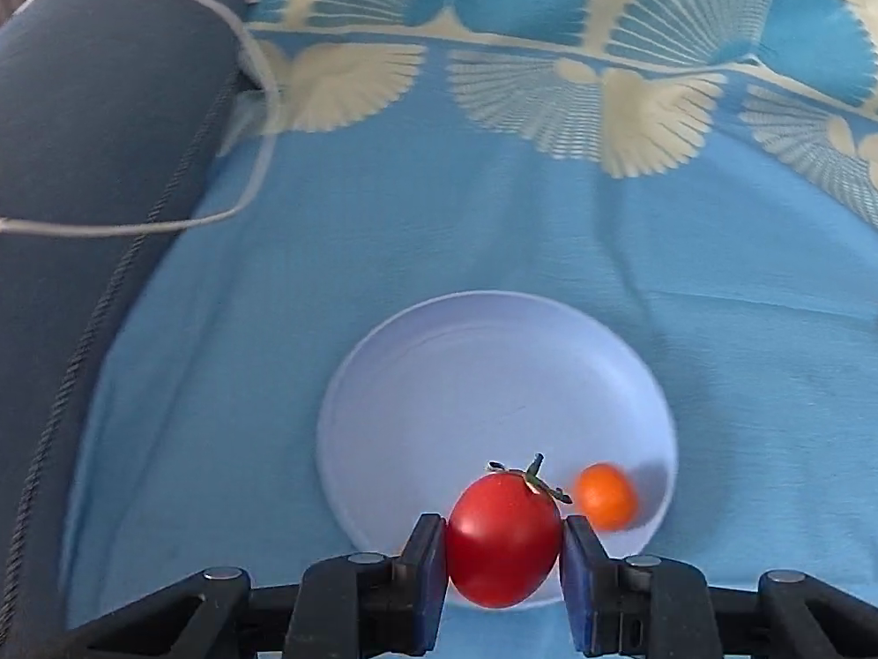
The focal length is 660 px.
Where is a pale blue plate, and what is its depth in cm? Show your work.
Pixel: (472, 392)
Edges: (316, 421), (674, 424)
Apparent span = √((674 − 316)² + (424 − 421)²) = 358 px
Real span ≈ 19.7 cm
Distance from the camera = focal length × real span / apparent span = 660 × 19.7 / 358 = 36.3 cm
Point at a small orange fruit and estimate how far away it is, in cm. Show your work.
Pixel: (604, 494)
Edges: (590, 465), (622, 530)
Apparent span = √((622 − 590)² + (530 − 465)²) = 72 px
Real span ≈ 3.8 cm
Distance from the camera = focal length × real span / apparent span = 660 × 3.8 / 72 = 34.8 cm
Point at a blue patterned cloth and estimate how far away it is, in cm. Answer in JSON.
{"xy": [747, 275], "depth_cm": 46.3}
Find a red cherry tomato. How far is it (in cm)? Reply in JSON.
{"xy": [504, 539], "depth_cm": 13.4}
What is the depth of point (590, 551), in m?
0.119
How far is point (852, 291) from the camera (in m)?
0.466
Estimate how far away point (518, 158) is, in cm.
49.3
